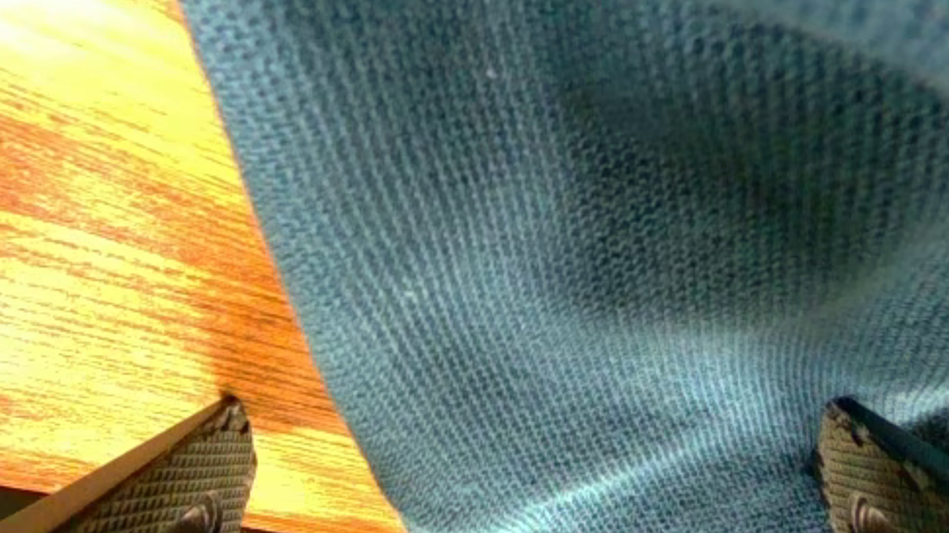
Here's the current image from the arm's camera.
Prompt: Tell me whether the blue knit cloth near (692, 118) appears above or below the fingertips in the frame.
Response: above

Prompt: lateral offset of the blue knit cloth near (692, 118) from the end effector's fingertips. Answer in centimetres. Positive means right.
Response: 1.6

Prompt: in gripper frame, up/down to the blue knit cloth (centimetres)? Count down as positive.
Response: -5.3

